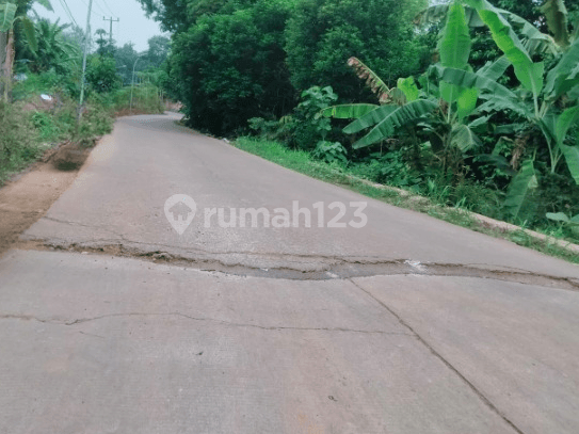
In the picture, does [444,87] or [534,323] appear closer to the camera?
[534,323]

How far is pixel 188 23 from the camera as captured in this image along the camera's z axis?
27894 mm

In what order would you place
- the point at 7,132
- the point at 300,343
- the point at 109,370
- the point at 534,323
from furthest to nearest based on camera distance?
the point at 7,132, the point at 534,323, the point at 300,343, the point at 109,370

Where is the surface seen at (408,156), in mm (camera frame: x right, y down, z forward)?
(2778, -1421, 10958)

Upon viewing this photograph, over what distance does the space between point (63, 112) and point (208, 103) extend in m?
8.95

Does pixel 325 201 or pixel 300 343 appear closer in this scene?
pixel 300 343

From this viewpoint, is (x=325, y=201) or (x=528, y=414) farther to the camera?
(x=325, y=201)

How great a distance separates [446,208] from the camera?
8.32 m

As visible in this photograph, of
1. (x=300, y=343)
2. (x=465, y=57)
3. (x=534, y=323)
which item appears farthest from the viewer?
(x=465, y=57)

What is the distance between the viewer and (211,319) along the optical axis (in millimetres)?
2983

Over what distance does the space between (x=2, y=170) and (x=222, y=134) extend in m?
18.4

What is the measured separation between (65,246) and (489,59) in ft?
39.8

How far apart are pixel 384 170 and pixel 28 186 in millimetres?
8333

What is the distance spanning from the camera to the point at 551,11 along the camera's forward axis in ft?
32.4

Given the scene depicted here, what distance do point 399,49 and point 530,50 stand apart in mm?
5498

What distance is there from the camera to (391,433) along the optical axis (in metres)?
2.04

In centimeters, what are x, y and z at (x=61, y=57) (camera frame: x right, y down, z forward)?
(-1098, -770, 2166)

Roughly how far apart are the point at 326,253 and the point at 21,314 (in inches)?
112

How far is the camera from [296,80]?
16.7m

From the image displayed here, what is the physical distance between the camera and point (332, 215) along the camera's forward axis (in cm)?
665

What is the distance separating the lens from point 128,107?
1757 inches

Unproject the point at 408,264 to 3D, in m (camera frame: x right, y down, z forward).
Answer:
(1.18, 0.48, 4.67)

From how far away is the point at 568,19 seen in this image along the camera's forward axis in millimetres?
11869
